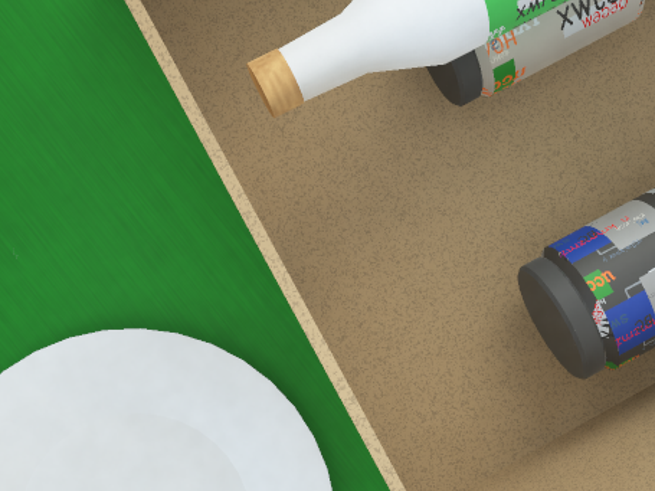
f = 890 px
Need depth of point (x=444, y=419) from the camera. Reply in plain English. Looks like 54.9 cm.
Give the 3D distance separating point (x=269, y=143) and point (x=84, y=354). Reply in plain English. roughly 17.0 cm
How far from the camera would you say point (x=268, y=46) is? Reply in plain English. I'd estimate 56.4 cm.
